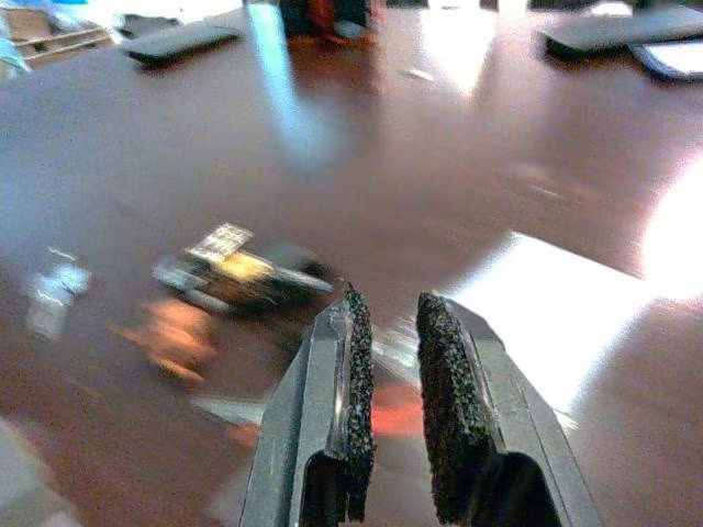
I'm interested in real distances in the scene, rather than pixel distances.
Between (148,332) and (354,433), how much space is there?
0.148 metres

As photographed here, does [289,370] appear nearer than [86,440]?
Yes

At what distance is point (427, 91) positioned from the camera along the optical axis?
39.1 cm

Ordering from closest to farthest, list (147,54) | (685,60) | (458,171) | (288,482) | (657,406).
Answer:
(288,482)
(657,406)
(458,171)
(685,60)
(147,54)

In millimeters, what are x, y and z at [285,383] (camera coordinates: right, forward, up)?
(-12, 83, -23)

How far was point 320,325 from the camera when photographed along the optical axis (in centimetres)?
9.2

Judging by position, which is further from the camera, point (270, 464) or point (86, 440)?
point (86, 440)

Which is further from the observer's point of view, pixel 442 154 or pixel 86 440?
pixel 442 154

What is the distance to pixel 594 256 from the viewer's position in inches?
7.88

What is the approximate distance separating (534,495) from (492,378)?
1.8 centimetres

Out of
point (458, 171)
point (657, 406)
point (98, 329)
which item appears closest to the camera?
point (657, 406)

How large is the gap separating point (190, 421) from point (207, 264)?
86mm

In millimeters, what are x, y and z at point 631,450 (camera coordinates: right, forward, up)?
(85, 134, -58)

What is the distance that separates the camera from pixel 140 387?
170mm

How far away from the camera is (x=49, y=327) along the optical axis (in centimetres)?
20.2

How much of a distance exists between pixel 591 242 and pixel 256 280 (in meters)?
0.157

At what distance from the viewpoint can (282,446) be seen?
7.0 cm

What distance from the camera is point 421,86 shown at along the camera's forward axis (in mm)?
403

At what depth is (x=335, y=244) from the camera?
22.3 centimetres

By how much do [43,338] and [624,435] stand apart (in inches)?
8.96

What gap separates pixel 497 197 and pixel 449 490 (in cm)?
19.7

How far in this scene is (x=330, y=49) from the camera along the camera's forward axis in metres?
0.534

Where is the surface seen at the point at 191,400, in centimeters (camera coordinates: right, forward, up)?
(-5.7, 16.4, -5.2)
